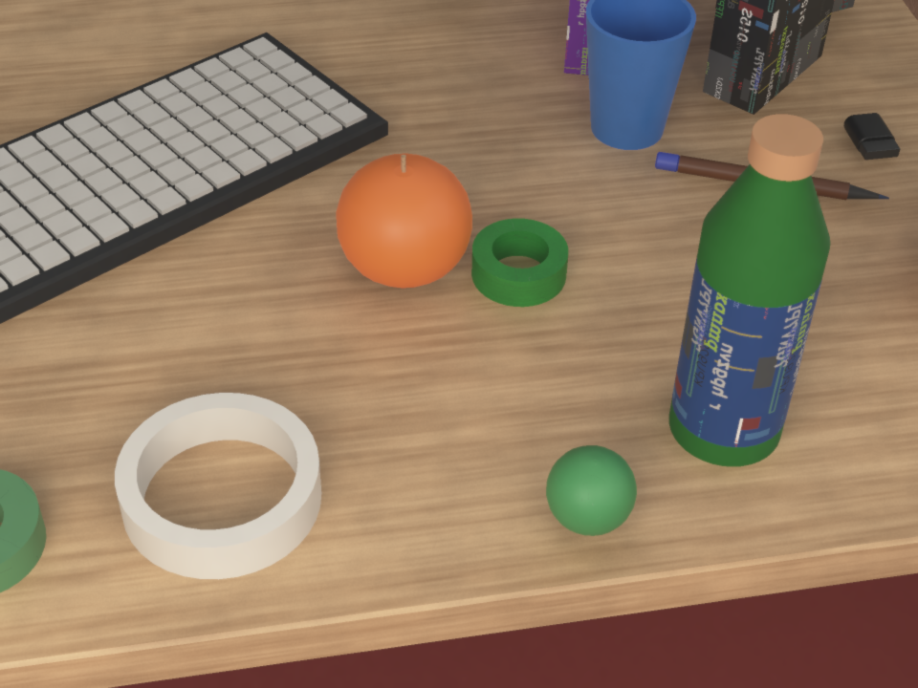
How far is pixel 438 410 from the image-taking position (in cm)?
75.4

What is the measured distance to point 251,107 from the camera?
0.910 m

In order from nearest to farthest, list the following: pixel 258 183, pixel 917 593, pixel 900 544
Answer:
1. pixel 900 544
2. pixel 258 183
3. pixel 917 593

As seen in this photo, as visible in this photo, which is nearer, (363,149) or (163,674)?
(163,674)

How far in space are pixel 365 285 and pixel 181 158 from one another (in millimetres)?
150

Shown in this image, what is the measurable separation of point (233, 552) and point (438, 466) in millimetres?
117

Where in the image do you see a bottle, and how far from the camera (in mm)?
(752, 300), 651 mm

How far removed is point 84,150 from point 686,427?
40.2 cm

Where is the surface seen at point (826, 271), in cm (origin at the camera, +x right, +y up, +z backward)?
(21.1, 4.1, -83.6)

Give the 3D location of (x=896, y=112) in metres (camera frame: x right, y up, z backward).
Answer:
(0.284, 0.151, -0.947)

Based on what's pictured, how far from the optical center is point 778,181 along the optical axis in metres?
0.623

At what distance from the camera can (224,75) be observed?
93.4 cm

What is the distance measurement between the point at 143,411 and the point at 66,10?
15.51 inches

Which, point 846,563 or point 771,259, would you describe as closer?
point 771,259

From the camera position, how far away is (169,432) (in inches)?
28.18

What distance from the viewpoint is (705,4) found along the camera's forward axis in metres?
1.036

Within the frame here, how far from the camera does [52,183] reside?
33.59 inches

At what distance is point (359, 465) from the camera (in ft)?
2.383
